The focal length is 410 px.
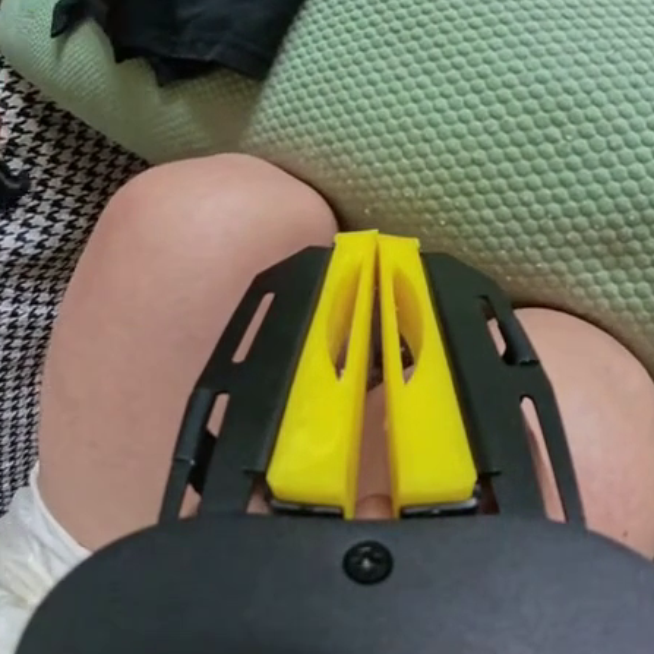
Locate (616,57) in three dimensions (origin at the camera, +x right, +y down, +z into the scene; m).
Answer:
(0.130, -0.118, 0.127)

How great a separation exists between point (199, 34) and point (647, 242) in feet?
0.92

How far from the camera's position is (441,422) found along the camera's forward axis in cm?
7.2

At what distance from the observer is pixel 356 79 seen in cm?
19.1

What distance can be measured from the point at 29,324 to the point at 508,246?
0.82 meters

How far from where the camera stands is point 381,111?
0.618 feet

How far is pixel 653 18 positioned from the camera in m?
0.11

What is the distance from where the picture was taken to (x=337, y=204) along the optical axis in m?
0.23

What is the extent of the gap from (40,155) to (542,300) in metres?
0.70

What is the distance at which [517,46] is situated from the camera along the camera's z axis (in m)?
0.15

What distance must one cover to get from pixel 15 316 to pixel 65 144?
0.33 meters

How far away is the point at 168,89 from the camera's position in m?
0.27

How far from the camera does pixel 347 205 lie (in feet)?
0.73

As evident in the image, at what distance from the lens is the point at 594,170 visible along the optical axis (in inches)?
5.65

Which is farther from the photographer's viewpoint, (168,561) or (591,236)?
(591,236)

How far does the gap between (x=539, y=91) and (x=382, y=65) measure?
0.273ft

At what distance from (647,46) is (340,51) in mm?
162

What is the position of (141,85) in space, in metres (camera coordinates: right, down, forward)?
(-0.159, -0.187, 0.280)

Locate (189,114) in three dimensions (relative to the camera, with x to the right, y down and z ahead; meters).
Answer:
(-0.104, -0.148, 0.263)

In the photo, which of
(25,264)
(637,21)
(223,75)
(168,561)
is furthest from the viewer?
(25,264)

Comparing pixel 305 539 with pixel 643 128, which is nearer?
pixel 305 539

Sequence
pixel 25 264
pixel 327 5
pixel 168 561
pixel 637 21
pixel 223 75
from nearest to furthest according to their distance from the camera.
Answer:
pixel 168 561 < pixel 637 21 < pixel 327 5 < pixel 223 75 < pixel 25 264

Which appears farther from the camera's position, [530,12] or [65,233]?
[65,233]
